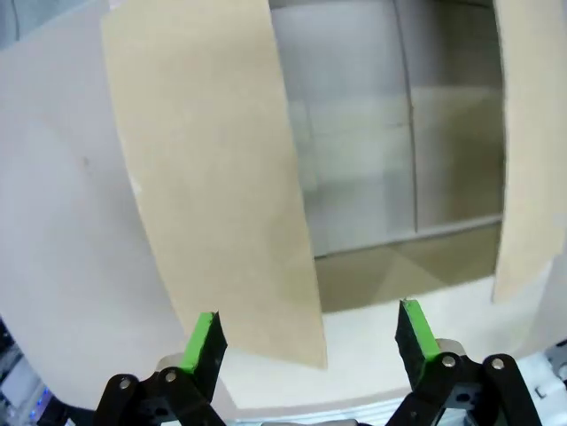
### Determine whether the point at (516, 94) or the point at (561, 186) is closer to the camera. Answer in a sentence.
Between the point at (561, 186) and the point at (516, 94), the nearer to the camera turns out to be the point at (516, 94).

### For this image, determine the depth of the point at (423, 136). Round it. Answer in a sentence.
The point at (423, 136) has a depth from the camera of 29 cm.

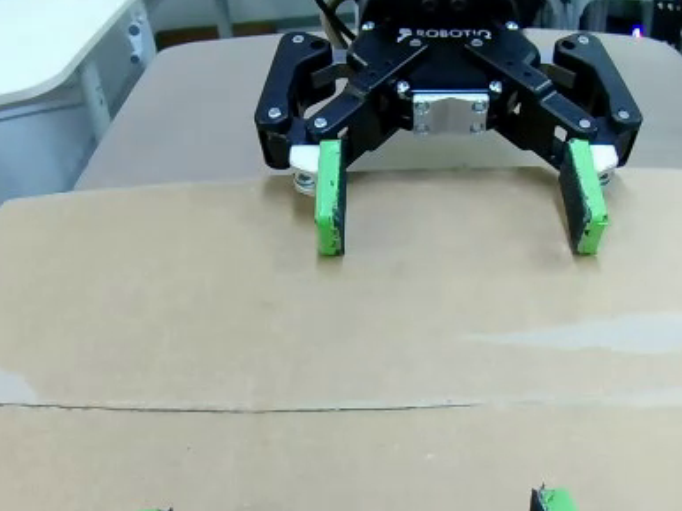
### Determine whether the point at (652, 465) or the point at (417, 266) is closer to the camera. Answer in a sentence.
Between the point at (417, 266) and the point at (652, 465), the nearer to the camera turns out to be the point at (652, 465).

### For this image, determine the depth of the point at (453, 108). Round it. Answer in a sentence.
The point at (453, 108) has a depth from the camera of 25 cm.

